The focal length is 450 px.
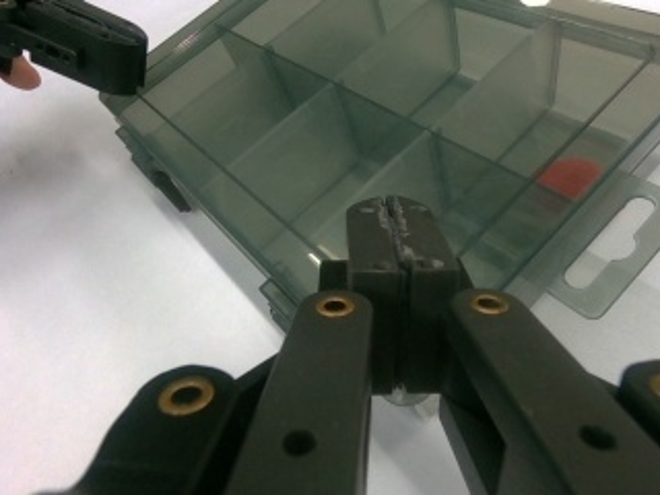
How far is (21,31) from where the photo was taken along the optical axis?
0.172 meters

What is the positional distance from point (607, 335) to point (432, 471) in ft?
0.215

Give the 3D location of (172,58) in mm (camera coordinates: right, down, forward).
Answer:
(-75, -91, 218)

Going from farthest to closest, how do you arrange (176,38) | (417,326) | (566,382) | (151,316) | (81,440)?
(176,38), (151,316), (81,440), (417,326), (566,382)

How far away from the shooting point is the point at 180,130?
173 millimetres

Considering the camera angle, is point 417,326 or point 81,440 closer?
point 417,326

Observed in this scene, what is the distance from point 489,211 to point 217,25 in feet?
0.535

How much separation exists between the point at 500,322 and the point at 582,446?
24 mm

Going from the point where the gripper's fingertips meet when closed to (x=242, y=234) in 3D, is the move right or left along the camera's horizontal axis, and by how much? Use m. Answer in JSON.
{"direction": "left", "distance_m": 0.040}

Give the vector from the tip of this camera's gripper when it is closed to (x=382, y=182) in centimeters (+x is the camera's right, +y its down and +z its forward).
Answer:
(0.1, -2.6, 2.0)

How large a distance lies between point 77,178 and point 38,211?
1.06 inches

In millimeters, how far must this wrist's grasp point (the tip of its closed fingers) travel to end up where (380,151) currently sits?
81

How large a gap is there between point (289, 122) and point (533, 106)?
0.094m

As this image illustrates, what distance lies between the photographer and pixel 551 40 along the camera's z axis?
0.510 feet

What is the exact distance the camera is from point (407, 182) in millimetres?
144

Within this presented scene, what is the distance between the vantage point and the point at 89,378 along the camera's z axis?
0.180m

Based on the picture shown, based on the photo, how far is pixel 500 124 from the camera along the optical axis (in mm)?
162

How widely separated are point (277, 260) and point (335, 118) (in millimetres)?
81

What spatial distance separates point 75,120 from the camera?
0.298m

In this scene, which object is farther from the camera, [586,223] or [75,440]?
[75,440]

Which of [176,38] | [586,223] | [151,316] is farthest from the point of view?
[176,38]

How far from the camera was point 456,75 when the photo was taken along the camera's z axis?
20.7 cm

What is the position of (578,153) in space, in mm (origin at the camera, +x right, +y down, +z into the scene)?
(66, -25, 116)

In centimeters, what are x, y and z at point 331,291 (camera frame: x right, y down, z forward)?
(0.0, 0.8, 7.9)

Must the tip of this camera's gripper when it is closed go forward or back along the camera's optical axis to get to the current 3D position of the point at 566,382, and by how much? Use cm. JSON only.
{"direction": "back", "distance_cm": 5.7}

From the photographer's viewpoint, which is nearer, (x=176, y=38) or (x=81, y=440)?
(x=81, y=440)

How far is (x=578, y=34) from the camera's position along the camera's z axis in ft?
0.487
